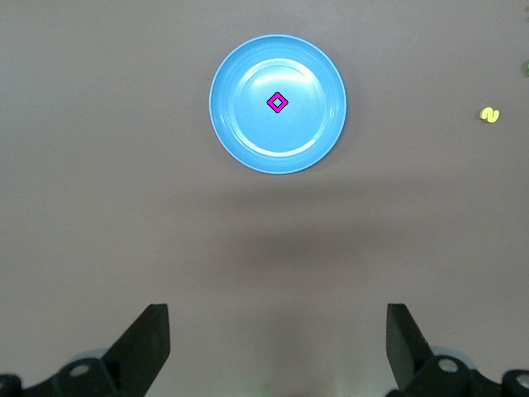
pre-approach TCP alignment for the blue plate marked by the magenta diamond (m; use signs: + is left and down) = 0.026, -0.131
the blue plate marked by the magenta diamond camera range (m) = 0.545
